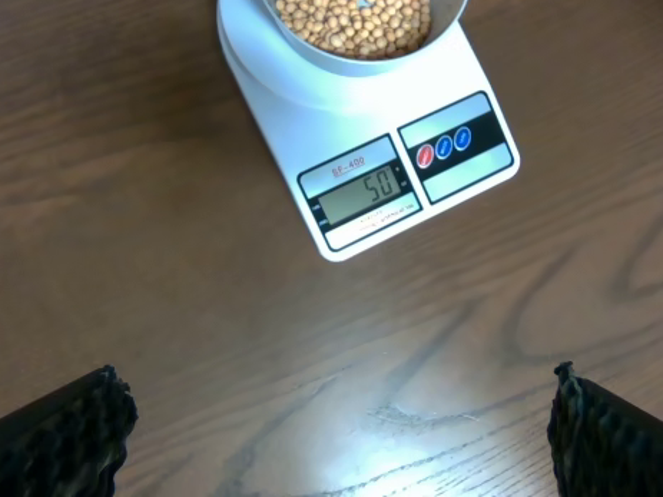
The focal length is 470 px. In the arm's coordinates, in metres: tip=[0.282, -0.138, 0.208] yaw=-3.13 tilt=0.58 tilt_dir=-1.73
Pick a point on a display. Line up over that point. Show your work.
Display: at (368, 189)
Spot straight below the gripper: (307, 326)
Gap right in the image: about 0.037 m
Gap up in the image: about 0.089 m
Image right, in the arm's axes = (cos(yaw), sin(yaw)) = (cos(-3.13), sin(-3.13)) = (-1.000, -0.012)
Image up, in the arm's axes = (-sin(yaw), cos(yaw)) = (0.012, -1.000)
Move = gap right * image right + gap up * image up = 0.037 * (-1.000, -0.012) + 0.089 * (0.012, -1.000) = (-0.036, -0.089) m
Target = tip + move = (0.282, -0.138) + (-0.036, -0.089) = (0.246, -0.227) m
Distance to move = sqrt((-0.036)^2 + (-0.089)^2) = 0.096 m
Lined up already (within 0.02 m)? 0.096 >= 0.02, so no
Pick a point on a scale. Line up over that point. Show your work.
Scale: at (391, 143)
Spot straight below the gripper: (307, 326)
Gap right in the image: about 0.051 m
Gap up in the image: about 0.119 m
Image right, in the arm's axes = (cos(yaw), sin(yaw)) = (cos(-3.13), sin(-3.13)) = (-1.000, -0.012)
Image up, in the arm's axes = (-sin(yaw), cos(yaw)) = (0.012, -1.000)
Move = gap right * image right + gap up * image up = 0.051 * (-1.000, -0.012) + 0.119 * (0.012, -1.000) = (-0.050, -0.120) m
Target = tip + move = (0.282, -0.138) + (-0.050, -0.120) = (0.232, -0.258) m
Distance to move = sqrt((-0.050)^2 + (-0.120)^2) = 0.130 m
Lined up already (within 0.02 m)? 0.130 >= 0.02, so no
